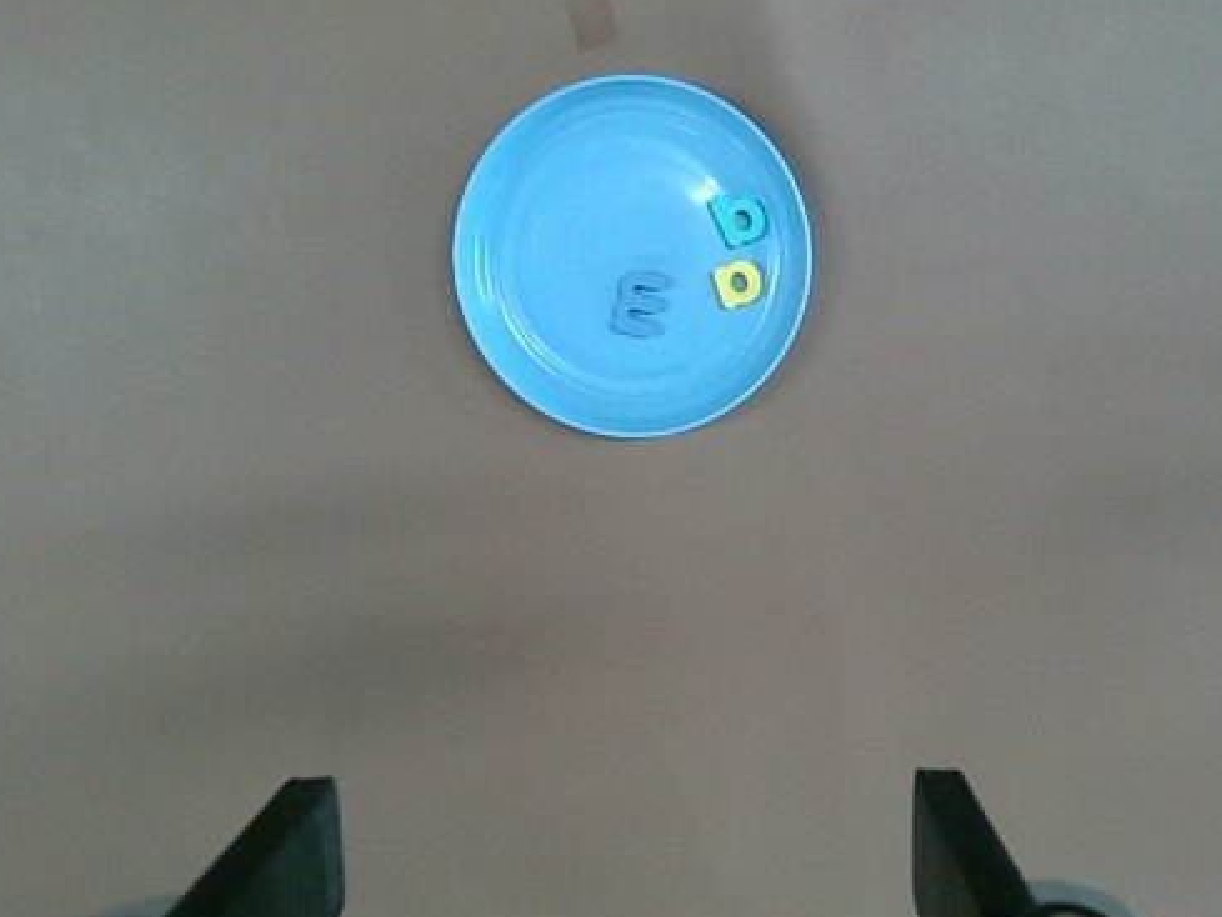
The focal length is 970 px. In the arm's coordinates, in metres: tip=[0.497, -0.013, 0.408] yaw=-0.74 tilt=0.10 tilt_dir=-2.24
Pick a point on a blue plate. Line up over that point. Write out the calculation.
Blue plate: at (630, 253)
Spot straight below the gripper: (669, 404)
Error right in the picture ≈ -0.020 m
Error up in the picture ≈ 0.086 m
Picture right, in the arm's axes = (cos(yaw), sin(yaw)) = (cos(-0.74), sin(-0.74)) = (0.738, -0.674)
Picture up, in the arm's axes = (-sin(yaw), cos(yaw)) = (0.674, 0.738)
Move = error right × picture right + error up × picture up = -0.020 × (0.738, -0.674) + 0.086 × (0.674, 0.738) = (0.043, 0.077) m
Target = tip + move = (0.497, -0.013) + (0.043, 0.077) = (0.540, 0.064) m
Distance to move = √(0.043² + 0.077²) = 0.088 m
Lined up before the move (within 0.02 m)? 0.088 ≥ 0.02, so no
